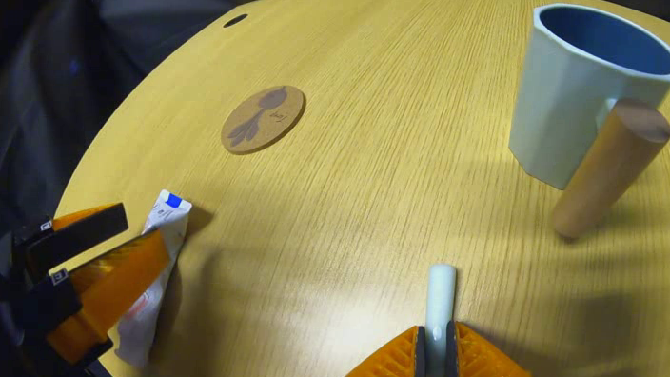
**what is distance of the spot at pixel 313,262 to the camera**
Approximately 17.2 cm.

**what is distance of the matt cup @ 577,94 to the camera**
Approximately 8.9 cm.

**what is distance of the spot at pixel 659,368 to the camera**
Approximately 6.0 cm.

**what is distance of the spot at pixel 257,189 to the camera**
Approximately 21.8 cm.

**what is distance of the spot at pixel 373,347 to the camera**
Approximately 13.5 cm.

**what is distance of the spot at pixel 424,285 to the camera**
Approximately 14.3 cm.

